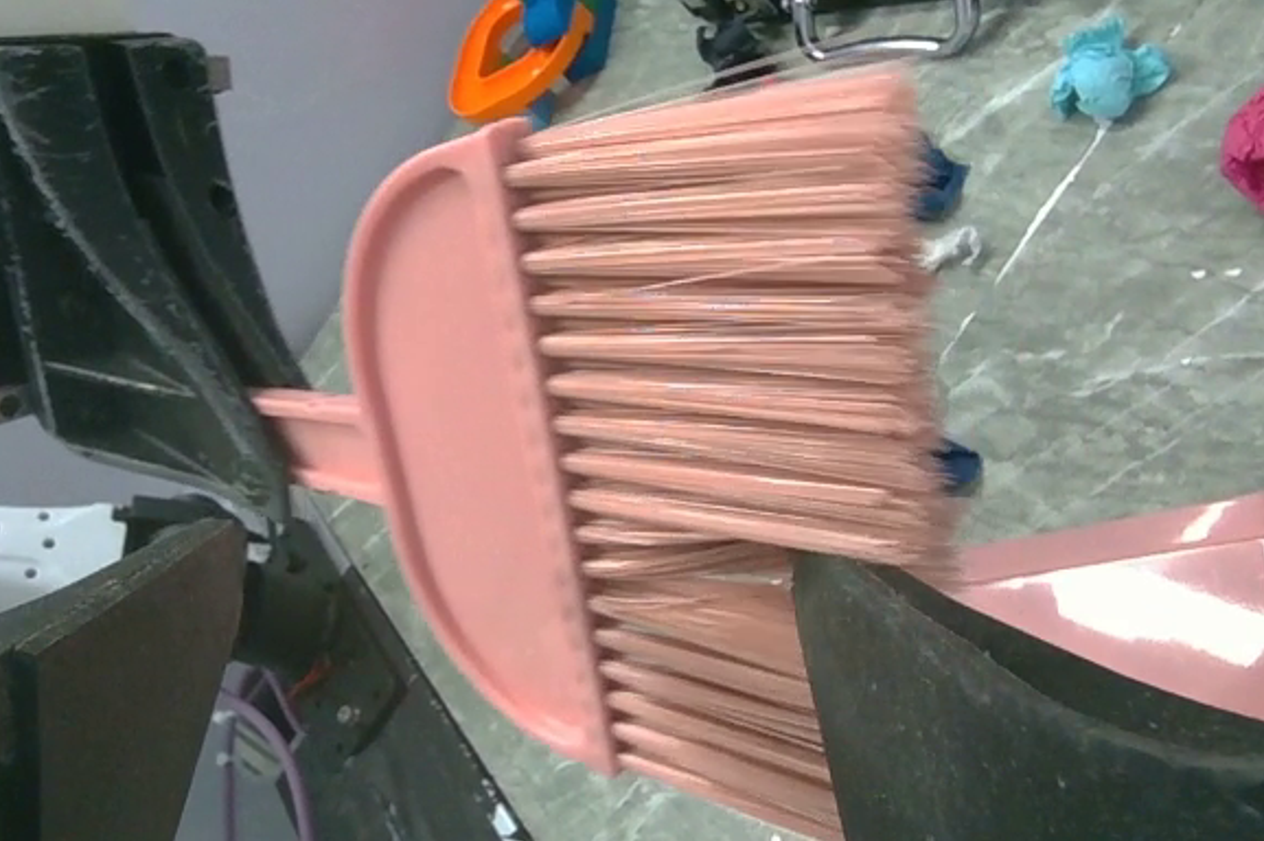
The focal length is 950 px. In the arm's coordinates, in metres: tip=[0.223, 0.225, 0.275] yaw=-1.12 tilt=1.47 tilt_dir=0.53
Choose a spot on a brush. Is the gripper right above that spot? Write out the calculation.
Brush: pixel (632, 417)
Going straight down, the gripper lands at: (592, 582)
Gap right in the picture ≈ 0.021 m
Gap up in the picture ≈ 0.016 m
Picture right, in the arm's axes = (cos(yaw), sin(yaw)) = (cos(-1.12), sin(-1.12)) = (0.436, -0.900)
Picture up, in the arm's axes = (-sin(yaw), cos(yaw)) = (0.900, 0.436)
Move = gap right · picture right + gap up · picture up = 0.021 · (0.436, -0.900) + 0.016 · (0.900, 0.436) = (0.024, -0.012) m
Target = tip + move = (0.223, 0.225) + (0.024, -0.012) = (0.247, 0.213) m
Length of the move = √(0.024² + (-0.012)²) = 0.027 m
Lined up (within 0.02 m)? 0.027 ≥ 0.02, so no
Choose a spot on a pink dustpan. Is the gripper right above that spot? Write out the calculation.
Pink dustpan: pixel (1173, 594)
Going straight down, the gripper lands at: (592, 582)
Gap right in the picture ≈ 0.056 m
Gap up in the picture ≈ 0.058 m
Picture right, in the arm's axes = (cos(yaw), sin(yaw)) = (cos(-1.12), sin(-1.12)) = (0.436, -0.900)
Picture up, in the arm's axes = (-sin(yaw), cos(yaw)) = (0.900, 0.436)
Move = gap right · picture right + gap up · picture up = 0.056 · (0.436, -0.900) + 0.058 · (0.900, 0.436) = (0.077, -0.025) m
Target = tip + move = (0.223, 0.225) + (0.077, -0.025) = (0.300, 0.200) m
Length of the move = √(0.077² + (-0.025)²) = 0.081 m
Lined up (within 0.02 m)? 0.081 ≥ 0.02, so no
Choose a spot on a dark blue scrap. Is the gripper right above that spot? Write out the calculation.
Dark blue scrap: pixel (940, 187)
Going straight down, the gripper lands at: (592, 582)
Gap right in the picture ≈ 0.027 m
Gap up in the picture ≈ 0.262 m
Picture right, in the arm's axes = (cos(yaw), sin(yaw)) = (cos(-1.12), sin(-1.12)) = (0.436, -0.900)
Picture up, in the arm's axes = (-sin(yaw), cos(yaw)) = (0.900, 0.436)
Move = gap right · picture right + gap up · picture up = 0.027 · (0.436, -0.900) + 0.262 · (0.900, 0.436) = (0.248, 0.090) m
Target = tip + move = (0.223, 0.225) + (0.248, 0.090) = (0.471, 0.315) m
Length of the move = √(0.248² + 0.090²) = 0.264 m
Lined up (within 0.02 m)? 0.264 ≥ 0.02, so no
